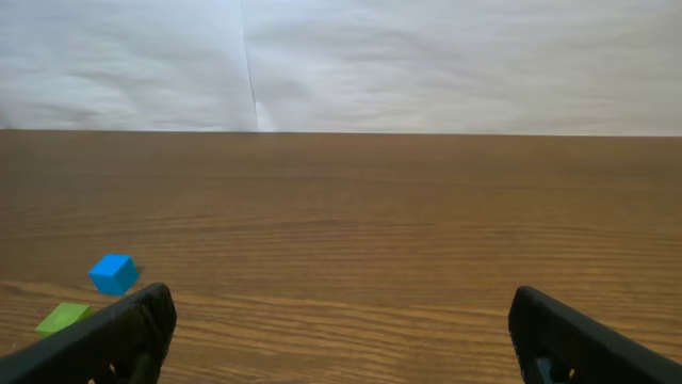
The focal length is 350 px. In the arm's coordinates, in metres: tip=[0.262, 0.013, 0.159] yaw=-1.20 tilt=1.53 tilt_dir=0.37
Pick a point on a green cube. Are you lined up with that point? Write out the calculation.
Green cube: at (67, 314)
Spot straight below the gripper: below the image
Error right in the image ≈ -0.226 m
Error up in the image ≈ 0.119 m
Image right, in the arm's axes = (cos(yaw), sin(yaw)) = (cos(-1.20), sin(-1.20)) = (0.362, -0.932)
Image up, in the arm's axes = (-sin(yaw), cos(yaw)) = (0.932, 0.362)
Move = error right × image right + error up × image up = -0.226 × (0.362, -0.932) + 0.119 × (0.932, 0.362) = (0.029, 0.254) m
New position = tip + move = (0.262, 0.013) + (0.029, 0.254) = (0.291, 0.267) m
Distance to move = √(0.029² + 0.254²) = 0.256 m
Lined up (within 0.02 m)? 0.256 ≥ 0.02, so no
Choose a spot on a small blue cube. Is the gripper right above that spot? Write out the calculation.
Small blue cube: at (114, 275)
Spot straight below the gripper: below the image
Error right in the image ≈ -0.215 m
Error up in the image ≈ 0.165 m
Image right, in the arm's axes = (cos(yaw), sin(yaw)) = (cos(-1.20), sin(-1.20)) = (0.362, -0.932)
Image up, in the arm's axes = (-sin(yaw), cos(yaw)) = (0.932, 0.362)
Move = error right × image right + error up × image up = -0.215 × (0.362, -0.932) + 0.165 × (0.932, 0.362) = (0.076, 0.260) m
New position = tip + move = (0.262, 0.013) + (0.076, 0.260) = (0.338, 0.273) m
Distance to move = √(0.076² + 0.260²) = 0.271 m
Lined up (within 0.02 m)? 0.271 ≥ 0.02, so no
